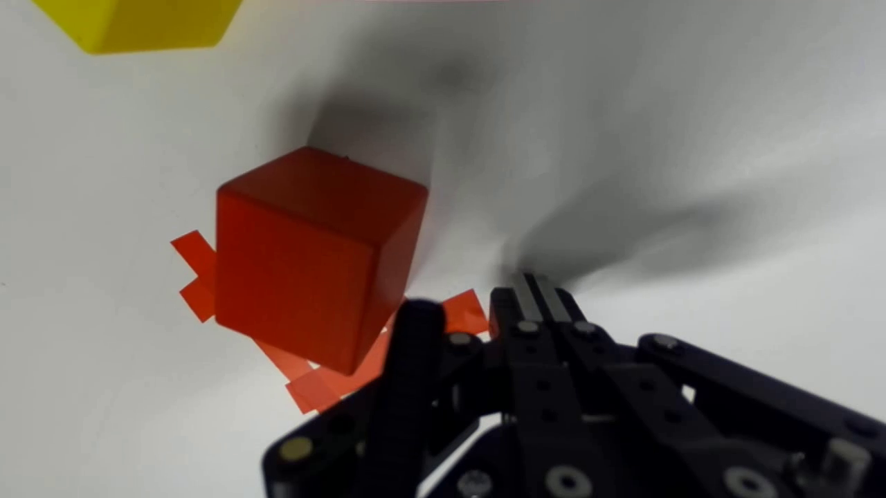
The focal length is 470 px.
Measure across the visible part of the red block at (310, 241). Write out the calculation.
Actual size ≈ 6.7 cm
Endpoints: (274, 346), (340, 157)
Size in pixels = √((340 - 274)² + (346 - 157)²) = 200 px
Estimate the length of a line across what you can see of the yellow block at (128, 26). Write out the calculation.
Actual size ≈ 4.9 cm
Endpoints: (60, 26), (227, 26)
Size in pixels = 227 - 60 = 167 px
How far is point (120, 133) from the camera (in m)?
0.20
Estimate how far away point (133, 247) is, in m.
0.22
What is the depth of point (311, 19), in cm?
15.4
